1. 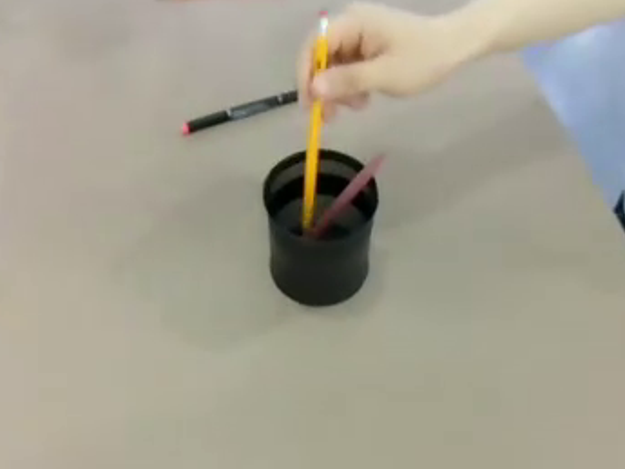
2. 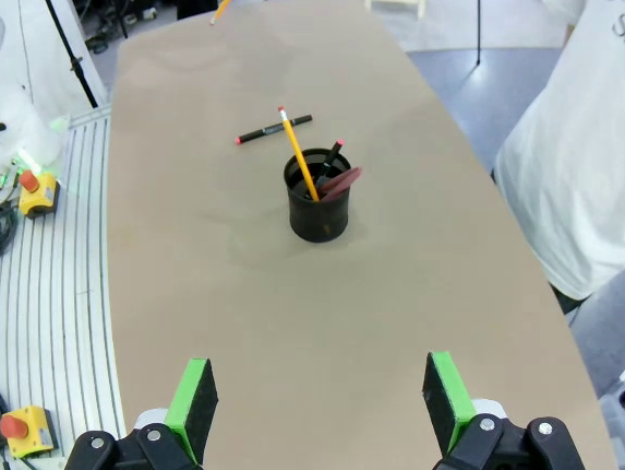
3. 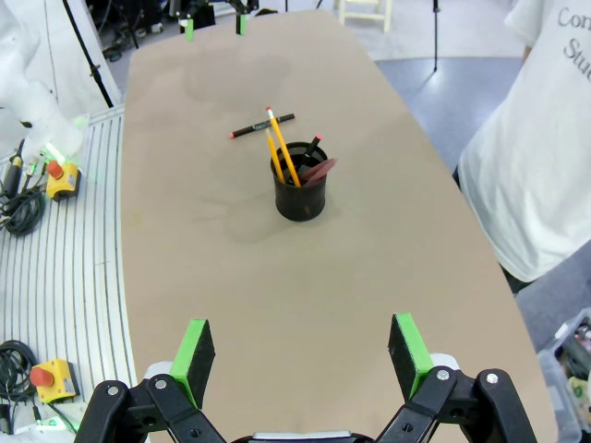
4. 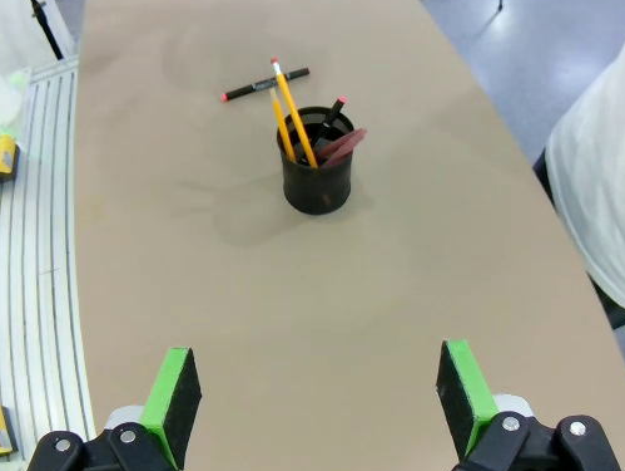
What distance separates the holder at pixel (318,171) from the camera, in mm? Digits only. 466
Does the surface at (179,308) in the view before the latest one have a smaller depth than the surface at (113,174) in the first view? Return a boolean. True
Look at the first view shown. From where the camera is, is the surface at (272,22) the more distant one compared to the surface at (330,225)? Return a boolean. True
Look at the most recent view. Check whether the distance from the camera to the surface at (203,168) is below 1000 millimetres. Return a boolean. True
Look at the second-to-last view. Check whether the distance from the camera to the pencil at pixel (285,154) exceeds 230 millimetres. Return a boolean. True
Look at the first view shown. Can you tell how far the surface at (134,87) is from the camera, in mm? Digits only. 666
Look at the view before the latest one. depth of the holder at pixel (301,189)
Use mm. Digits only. 467
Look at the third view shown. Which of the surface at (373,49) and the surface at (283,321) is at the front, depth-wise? surface at (283,321)
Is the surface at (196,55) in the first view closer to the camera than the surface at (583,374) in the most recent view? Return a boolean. False
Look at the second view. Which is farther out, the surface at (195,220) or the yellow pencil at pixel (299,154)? surface at (195,220)
